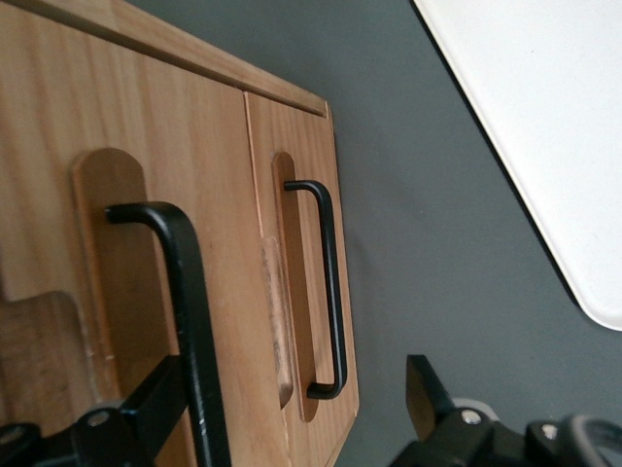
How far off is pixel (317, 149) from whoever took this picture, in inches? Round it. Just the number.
14

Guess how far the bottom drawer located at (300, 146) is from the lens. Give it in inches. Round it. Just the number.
12

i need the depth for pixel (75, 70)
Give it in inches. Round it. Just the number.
5

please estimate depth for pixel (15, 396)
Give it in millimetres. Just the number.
109

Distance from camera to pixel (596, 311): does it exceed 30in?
No.

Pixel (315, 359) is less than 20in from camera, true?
Yes.

